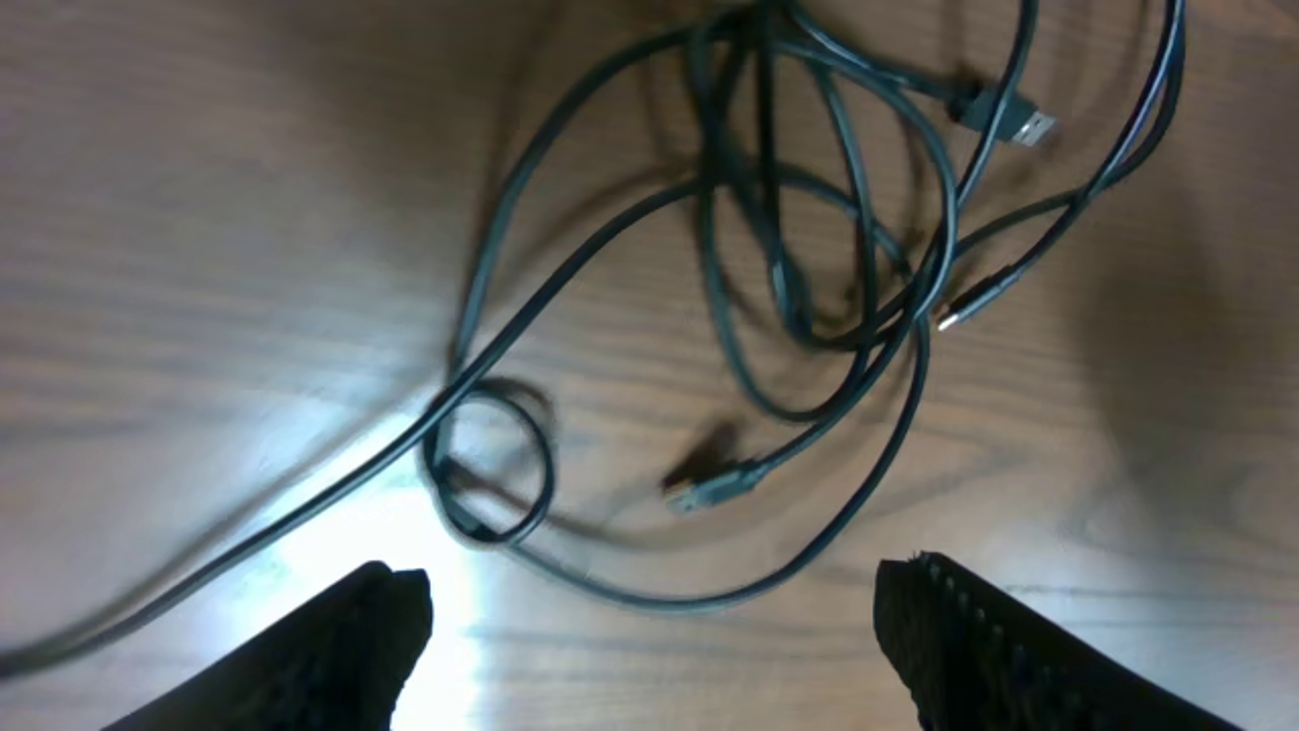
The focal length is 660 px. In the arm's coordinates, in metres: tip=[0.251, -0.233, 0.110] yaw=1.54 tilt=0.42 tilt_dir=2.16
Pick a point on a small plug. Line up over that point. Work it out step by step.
Small plug: at (701, 490)
Where the gripper would land: (521, 393)
Gap right in the picture ~ 0.060 m
Gap up in the picture ~ -0.037 m
Picture right, in the arm's axes = (cos(yaw), sin(yaw)) = (cos(1.54), sin(1.54)) = (0.031, 1.000)
Picture up, in the arm's axes = (-sin(yaw), cos(yaw)) = (-1.000, 0.031)
Move = gap right * picture right + gap up * picture up = 0.060 * (0.031, 1.000) + (-0.037) * (-1.000, 0.031) = (0.039, 0.059) m
Target = tip + move = (0.251, -0.233) + (0.039, 0.059) = (0.290, -0.174) m
Length of the move = sqrt(0.039**2 + 0.059**2) = 0.071 m
Lined up before the move (within 0.02 m)? 0.071 >= 0.02, so no
